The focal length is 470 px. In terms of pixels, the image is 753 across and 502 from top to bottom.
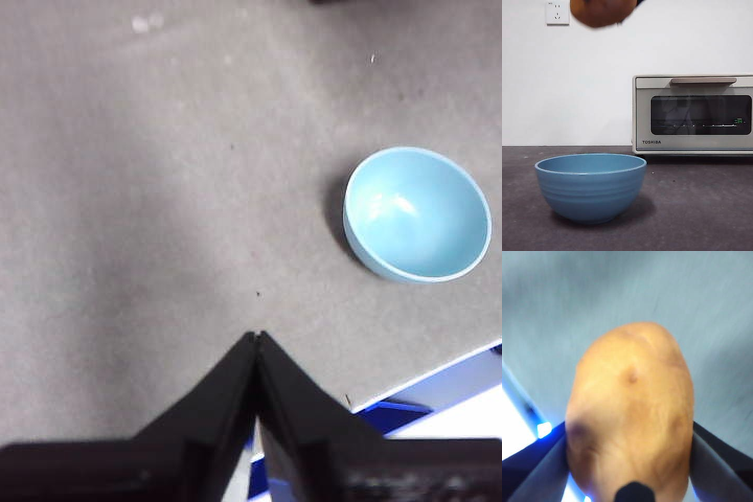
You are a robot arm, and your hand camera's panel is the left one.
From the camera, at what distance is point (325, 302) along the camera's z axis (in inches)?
15.67

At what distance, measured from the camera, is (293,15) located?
515mm

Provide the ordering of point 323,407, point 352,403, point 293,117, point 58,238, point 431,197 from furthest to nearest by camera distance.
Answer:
1. point 293,117
2. point 431,197
3. point 58,238
4. point 352,403
5. point 323,407

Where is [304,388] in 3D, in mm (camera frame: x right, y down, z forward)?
(11, 28, 96)

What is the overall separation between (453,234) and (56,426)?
0.345 metres

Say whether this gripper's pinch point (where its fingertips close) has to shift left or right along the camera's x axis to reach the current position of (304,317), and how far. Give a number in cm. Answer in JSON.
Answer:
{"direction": "right", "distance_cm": 4.2}

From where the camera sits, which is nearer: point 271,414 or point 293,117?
point 271,414

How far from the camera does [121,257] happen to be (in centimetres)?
39.3

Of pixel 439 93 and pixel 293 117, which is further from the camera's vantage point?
pixel 439 93

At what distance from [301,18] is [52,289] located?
378 mm

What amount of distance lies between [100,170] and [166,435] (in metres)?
0.374

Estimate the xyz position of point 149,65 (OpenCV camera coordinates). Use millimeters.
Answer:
(-99, -182, 468)

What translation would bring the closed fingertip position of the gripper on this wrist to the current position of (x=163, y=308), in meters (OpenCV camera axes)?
(-0.072, 0.017, 0.257)

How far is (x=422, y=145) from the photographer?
0.471 m

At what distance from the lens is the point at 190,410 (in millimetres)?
88

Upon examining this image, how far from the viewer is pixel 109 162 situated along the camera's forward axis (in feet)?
1.392

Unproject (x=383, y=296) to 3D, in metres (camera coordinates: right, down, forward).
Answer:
(0.114, 0.039, 0.407)

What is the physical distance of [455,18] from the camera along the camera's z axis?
0.542 meters

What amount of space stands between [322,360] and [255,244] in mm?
112

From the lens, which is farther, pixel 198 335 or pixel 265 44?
pixel 265 44

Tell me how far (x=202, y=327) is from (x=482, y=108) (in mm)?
370

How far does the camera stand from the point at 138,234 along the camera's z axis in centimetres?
40.2

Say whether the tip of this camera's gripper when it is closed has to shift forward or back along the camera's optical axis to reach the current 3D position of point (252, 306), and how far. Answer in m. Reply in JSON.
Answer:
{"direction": "forward", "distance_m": 0.266}

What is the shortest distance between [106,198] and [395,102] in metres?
0.301

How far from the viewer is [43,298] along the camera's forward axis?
1.226ft

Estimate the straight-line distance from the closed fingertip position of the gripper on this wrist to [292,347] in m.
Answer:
0.264

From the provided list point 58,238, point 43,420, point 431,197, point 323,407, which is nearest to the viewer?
point 323,407
